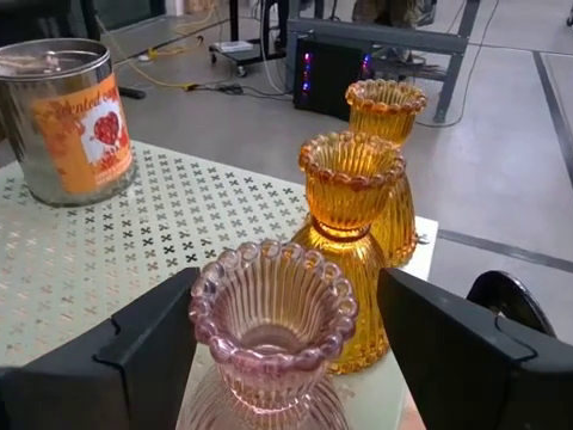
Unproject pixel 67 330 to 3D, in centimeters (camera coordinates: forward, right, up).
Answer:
(17.9, -10.6, -5.6)

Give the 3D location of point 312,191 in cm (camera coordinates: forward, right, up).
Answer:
(14.3, 0.9, 0.9)

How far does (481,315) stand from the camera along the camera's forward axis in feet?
0.252

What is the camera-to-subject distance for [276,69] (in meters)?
3.323

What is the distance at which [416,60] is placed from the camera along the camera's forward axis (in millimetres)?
2778

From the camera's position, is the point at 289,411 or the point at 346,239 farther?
the point at 346,239

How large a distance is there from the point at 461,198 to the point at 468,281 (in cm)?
57.8

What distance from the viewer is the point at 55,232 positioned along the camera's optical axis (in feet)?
0.771

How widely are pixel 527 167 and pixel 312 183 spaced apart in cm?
252.2

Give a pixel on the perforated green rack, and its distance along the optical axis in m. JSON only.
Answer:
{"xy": [13, 258], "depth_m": 0.215}

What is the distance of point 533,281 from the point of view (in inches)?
61.72

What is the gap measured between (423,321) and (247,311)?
0.144 feet

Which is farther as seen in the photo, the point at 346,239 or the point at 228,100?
the point at 228,100

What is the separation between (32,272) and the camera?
20.7cm

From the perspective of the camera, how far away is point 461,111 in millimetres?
2852

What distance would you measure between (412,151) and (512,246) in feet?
2.795

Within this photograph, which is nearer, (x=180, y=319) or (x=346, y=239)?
(x=180, y=319)

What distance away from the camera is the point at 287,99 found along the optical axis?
2.918 m
